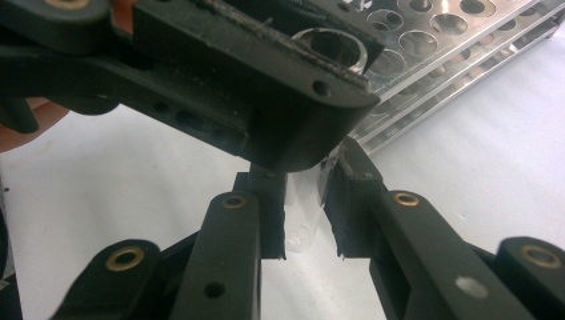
**Question:** I want to know how far pixel (493, 107) is from the camera. Reply in plain English.
**Answer:** The distance from the camera to pixel (493, 107) is 215 mm.

**Question:** At what distance from the camera does pixel (387, 35) appear? Reply in plain English.
**Answer:** Pixel (387, 35) is at a depth of 153 mm.

**Question:** Kindly provide the distance between pixel (387, 35) and pixel (348, 231). Reply in plain English.
**Answer:** As the crow flies, pixel (387, 35) to pixel (348, 231) is 119 mm.

**Question:** In this picture, how far from the camera is pixel (485, 259)? Reply in plain English.
**Answer:** The depth at pixel (485, 259) is 63 mm.

**Question:** Check which of pixel (348, 231) and pixel (367, 298) is farther from the camera. Reply in plain English.
**Answer:** From the camera's viewpoint, the farther of pixel (348, 231) and pixel (367, 298) is pixel (367, 298).

**Question:** How much distance separates the camera from pixel (139, 228)? Reply in plain English.
**Answer:** Relative to the camera, pixel (139, 228) sits at a depth of 186 mm.

**Question:** Say the depth of pixel (80, 134). Reply in plain English.
**Answer:** Relative to the camera, pixel (80, 134) sits at a depth of 229 mm.

